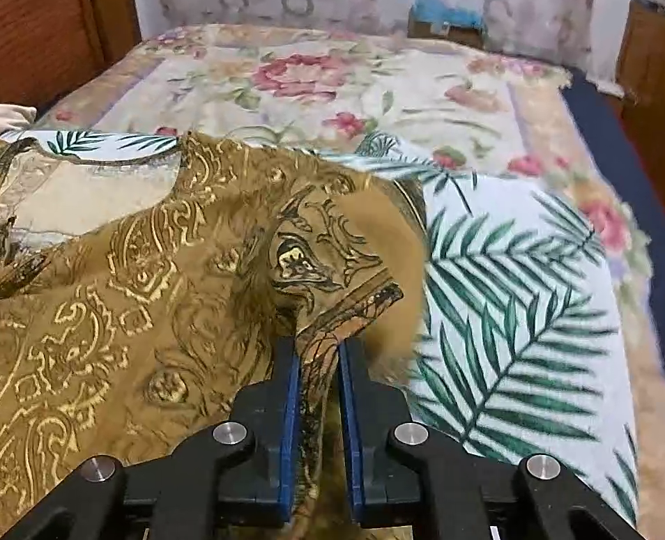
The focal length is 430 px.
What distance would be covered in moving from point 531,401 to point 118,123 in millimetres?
830

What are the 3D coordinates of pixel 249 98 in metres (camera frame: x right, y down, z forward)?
(-0.173, -0.356, 0.842)

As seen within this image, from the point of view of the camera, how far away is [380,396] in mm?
90

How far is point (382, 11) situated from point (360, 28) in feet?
0.442

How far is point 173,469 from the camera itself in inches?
2.60

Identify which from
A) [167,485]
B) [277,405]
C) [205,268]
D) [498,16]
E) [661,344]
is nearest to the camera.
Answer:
[167,485]

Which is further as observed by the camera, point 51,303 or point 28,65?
point 28,65

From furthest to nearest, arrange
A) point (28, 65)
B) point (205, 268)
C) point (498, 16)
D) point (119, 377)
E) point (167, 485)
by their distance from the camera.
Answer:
point (498, 16), point (28, 65), point (205, 268), point (119, 377), point (167, 485)

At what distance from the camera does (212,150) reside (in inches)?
11.41

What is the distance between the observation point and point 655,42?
4.111 feet

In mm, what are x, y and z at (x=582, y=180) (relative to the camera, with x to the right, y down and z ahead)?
(423, -145, 633)

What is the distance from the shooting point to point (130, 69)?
3.148ft

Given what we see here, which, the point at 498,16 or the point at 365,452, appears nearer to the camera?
the point at 365,452

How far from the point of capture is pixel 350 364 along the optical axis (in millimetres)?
100

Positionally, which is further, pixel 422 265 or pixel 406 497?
pixel 422 265

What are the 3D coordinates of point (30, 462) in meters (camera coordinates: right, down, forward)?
(-0.139, 0.093, 0.151)

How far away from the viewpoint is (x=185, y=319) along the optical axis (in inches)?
8.05

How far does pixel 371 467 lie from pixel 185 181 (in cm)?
25.1

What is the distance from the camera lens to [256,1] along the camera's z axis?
1770 millimetres

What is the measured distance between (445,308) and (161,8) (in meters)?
2.358

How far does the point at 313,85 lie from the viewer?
2.957 feet

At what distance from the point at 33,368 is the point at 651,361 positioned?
55.4cm

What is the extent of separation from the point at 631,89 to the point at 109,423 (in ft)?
7.205
